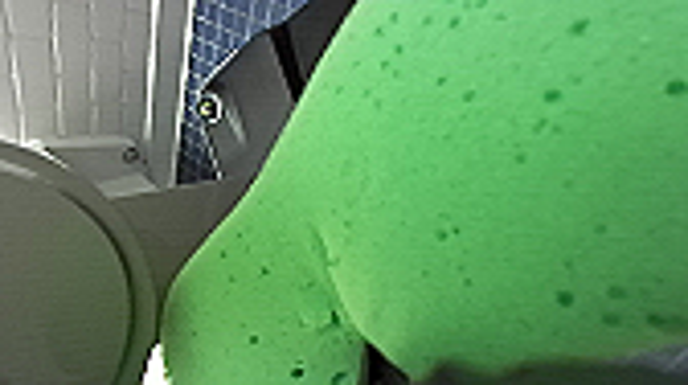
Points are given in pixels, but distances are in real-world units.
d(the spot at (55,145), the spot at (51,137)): 6.0 cm
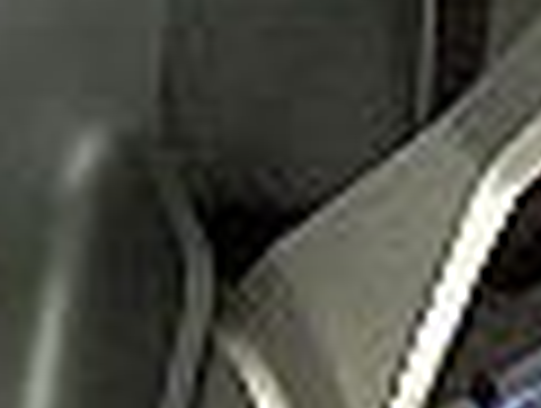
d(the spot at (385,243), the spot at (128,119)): 10.0 cm
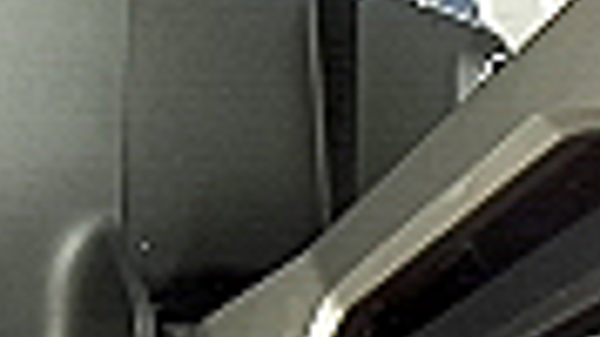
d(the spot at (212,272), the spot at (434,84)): 25.4 cm
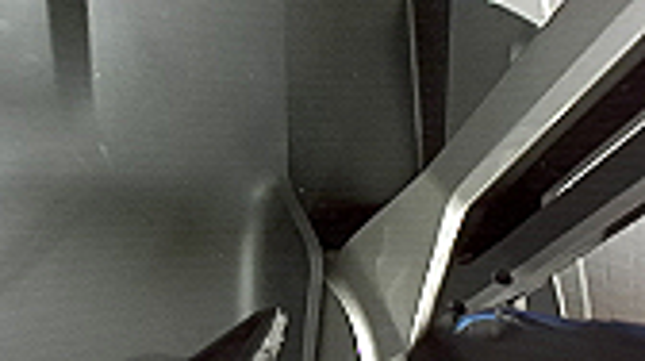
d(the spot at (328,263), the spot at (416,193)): 8.1 cm
